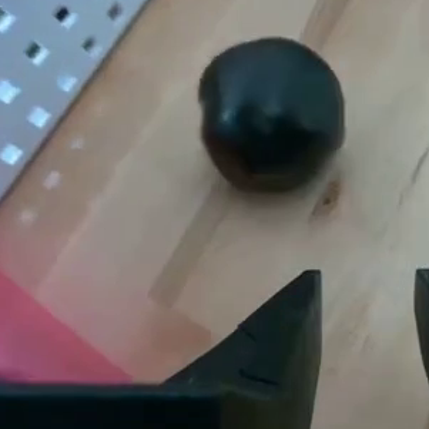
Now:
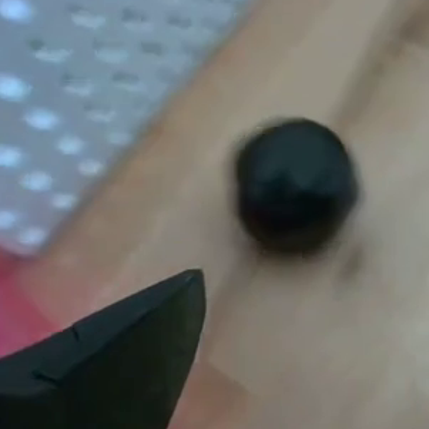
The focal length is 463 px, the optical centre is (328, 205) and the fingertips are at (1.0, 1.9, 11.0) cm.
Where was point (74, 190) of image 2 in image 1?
[25, 142]
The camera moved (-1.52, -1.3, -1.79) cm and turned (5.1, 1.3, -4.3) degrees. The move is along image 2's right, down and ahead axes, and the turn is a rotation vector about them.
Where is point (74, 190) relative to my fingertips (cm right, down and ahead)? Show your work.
Match in image 1: (25, 142)
Lens distortion: small
Corrected for the turn = (25, 142) rotated by (-5.1, -1.3, 4.3) degrees = (17, 160)
Shift in x = 17 - 74 = -57 px
Pixels from centre = 17 - 328 = -311 px
Depth = (focal length · move right - pixels from centre · move ahead) / shift = (463 · (-1.52) - (-311) · (-1.79)) / (-57) = (-703.76 - 556.69) / (-57) = -1260.45 / (-57) = 22.1 cm
Right of the camera = (x - centre x) · depth / focal length = (74 - 328) · 22.1 / 463 = -12.1 cm
Down from the camera = (y - centre y) · depth / focal length = (190 - 205) · 22.1 / 463 = -0.7 cm
Offset = (right, down, depth) - fingertips = (-12.1, -0.7, 22.1) - (1.0, 1.9, 11.0) = (-13.1, -2.6, 11.1) cm
Between the fingers? no
